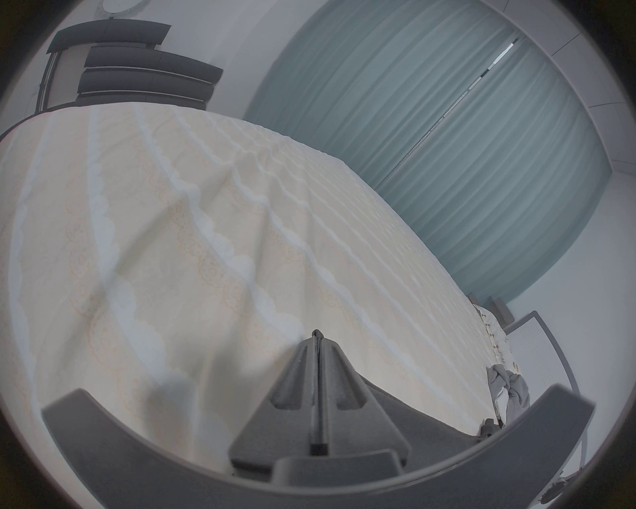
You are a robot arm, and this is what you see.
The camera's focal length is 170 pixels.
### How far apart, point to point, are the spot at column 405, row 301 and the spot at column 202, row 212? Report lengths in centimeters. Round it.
About 30 centimetres.

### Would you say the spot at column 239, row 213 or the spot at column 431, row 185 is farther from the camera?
The spot at column 431, row 185.

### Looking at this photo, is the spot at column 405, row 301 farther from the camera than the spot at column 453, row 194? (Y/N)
N.

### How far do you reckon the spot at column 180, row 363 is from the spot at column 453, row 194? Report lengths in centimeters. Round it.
About 158 centimetres.

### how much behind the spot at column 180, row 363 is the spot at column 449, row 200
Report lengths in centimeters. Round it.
About 103 centimetres.

